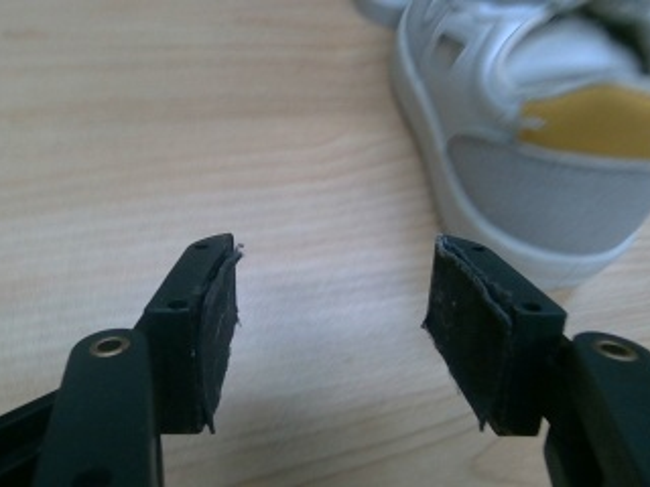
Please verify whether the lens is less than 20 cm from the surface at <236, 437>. yes
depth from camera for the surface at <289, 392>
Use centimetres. about 13.0 cm
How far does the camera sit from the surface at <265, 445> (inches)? about 4.8 in
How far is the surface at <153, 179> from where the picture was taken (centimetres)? about 16.8 cm
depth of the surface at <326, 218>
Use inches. about 6.6 in
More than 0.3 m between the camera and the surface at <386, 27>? no
